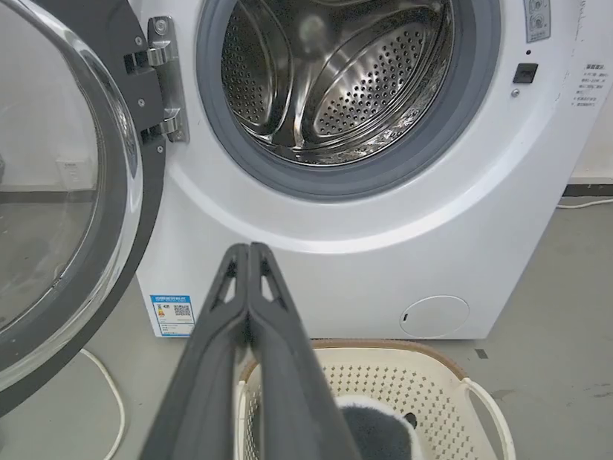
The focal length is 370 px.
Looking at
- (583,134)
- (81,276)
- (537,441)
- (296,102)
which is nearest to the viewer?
(81,276)

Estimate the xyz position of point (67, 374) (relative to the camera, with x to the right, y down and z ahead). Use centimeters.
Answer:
(-42.7, 26.2, 59.5)

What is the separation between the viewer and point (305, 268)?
1.833 feet

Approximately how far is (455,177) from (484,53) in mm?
154

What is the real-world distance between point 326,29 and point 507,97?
1.347 feet

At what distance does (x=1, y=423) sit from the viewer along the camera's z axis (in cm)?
51.4

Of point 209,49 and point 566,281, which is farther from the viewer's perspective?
point 566,281

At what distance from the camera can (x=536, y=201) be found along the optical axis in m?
0.51

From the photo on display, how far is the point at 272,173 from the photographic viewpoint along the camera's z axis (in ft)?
1.60

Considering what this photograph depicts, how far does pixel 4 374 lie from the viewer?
221 mm

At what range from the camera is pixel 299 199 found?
51.2 cm

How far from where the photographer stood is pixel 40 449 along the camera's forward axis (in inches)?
19.41

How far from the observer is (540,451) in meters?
0.56

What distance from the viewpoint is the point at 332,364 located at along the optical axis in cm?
52.5

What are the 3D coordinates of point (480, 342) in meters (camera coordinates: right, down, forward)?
(0.326, 0.215, 0.723)

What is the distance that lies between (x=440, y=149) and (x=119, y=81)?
38.1 centimetres

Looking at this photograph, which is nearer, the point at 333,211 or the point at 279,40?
the point at 333,211

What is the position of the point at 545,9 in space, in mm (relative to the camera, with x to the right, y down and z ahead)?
(248, -229, 397)

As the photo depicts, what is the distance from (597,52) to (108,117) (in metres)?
0.49

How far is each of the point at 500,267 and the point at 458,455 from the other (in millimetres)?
272

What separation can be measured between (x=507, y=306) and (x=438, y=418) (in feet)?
1.25

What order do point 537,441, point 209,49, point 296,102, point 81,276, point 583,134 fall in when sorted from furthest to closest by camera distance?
point 296,102 → point 537,441 → point 583,134 → point 209,49 → point 81,276

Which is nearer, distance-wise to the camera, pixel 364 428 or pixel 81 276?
pixel 81 276
